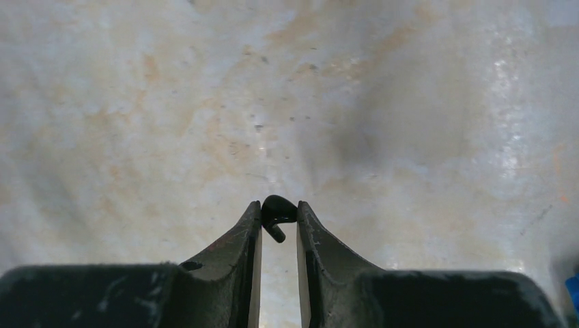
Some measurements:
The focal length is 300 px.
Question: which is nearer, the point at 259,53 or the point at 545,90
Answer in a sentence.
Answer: The point at 545,90 sits closer.

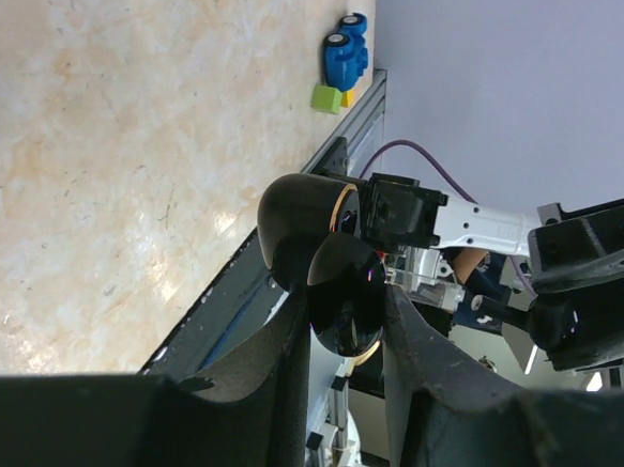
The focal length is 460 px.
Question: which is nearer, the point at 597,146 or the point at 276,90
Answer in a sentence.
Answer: The point at 276,90 sits closer.

